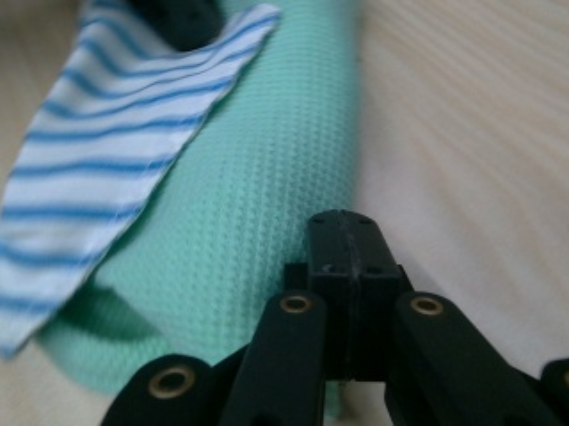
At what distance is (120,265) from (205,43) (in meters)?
0.108

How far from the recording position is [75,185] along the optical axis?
0.437 ft

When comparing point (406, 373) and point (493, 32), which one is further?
point (493, 32)

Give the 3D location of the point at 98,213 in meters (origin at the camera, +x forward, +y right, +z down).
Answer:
(0.123, -0.058, 0.000)

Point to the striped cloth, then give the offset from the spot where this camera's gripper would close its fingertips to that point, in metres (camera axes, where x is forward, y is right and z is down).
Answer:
[102,134], offset (0.035, -0.081, -0.036)

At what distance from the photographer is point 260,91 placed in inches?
5.30

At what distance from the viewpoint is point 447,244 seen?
0.122m

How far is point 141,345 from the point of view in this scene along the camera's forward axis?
9.6 centimetres

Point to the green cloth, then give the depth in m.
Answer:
(271,178), 0.097 m

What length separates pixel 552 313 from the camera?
0.108 m

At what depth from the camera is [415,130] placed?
5.60 inches

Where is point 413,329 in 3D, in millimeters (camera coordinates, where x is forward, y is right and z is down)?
(61, 21, 19)

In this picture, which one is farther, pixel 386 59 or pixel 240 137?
pixel 386 59

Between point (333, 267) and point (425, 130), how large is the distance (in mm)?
90

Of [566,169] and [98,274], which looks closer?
[98,274]

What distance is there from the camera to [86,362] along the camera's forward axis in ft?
0.376

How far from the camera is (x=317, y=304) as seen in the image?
6.8 cm

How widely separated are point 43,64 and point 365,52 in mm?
154

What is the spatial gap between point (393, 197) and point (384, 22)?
0.292 feet
